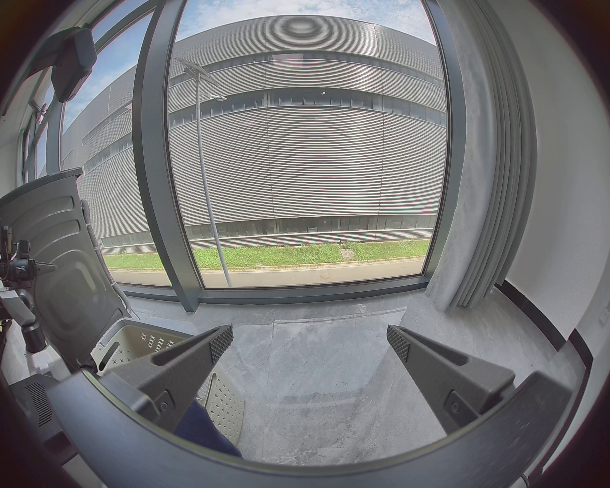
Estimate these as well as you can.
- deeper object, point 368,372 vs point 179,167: point 179,167
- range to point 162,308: 79cm
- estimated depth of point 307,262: 90cm
